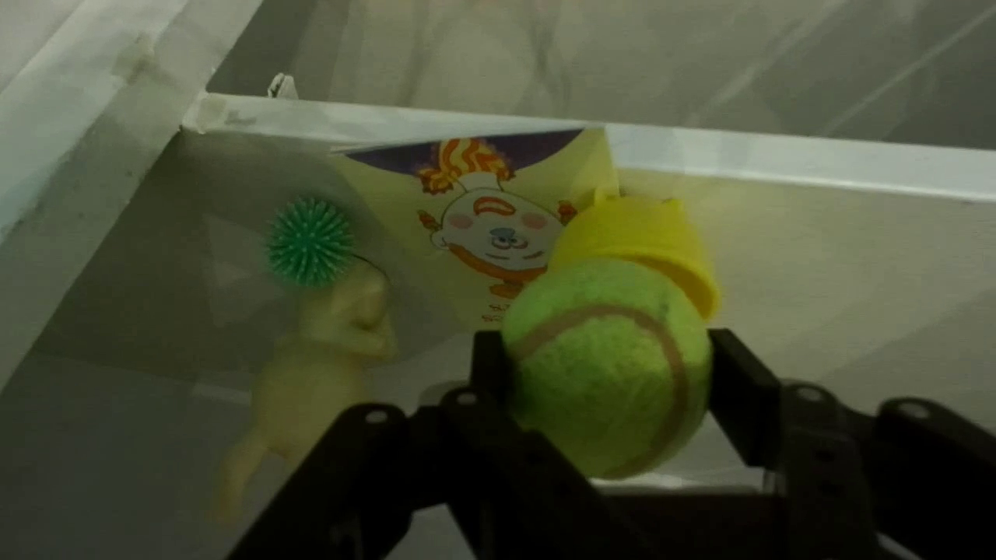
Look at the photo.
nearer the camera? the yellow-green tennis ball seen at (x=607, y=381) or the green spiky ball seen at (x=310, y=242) the yellow-green tennis ball
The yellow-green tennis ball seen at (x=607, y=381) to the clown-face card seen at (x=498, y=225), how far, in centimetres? roughly 10.3 centimetres
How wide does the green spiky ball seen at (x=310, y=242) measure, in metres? roughly 0.037 metres
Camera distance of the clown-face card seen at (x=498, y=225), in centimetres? roughly 22.9 centimetres
